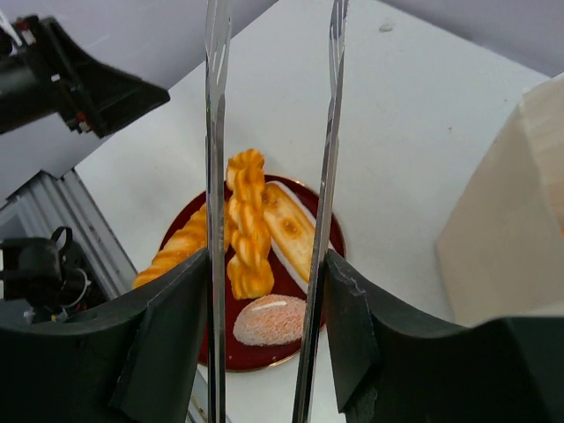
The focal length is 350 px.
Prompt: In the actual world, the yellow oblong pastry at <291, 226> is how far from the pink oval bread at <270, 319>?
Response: 13.2 cm

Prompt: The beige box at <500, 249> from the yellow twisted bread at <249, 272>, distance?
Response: 31.6 cm

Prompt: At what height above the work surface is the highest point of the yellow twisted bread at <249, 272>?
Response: 8.6 cm

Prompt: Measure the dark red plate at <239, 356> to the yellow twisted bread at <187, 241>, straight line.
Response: 18.7 cm

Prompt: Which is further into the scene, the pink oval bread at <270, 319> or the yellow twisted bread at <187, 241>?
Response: the yellow twisted bread

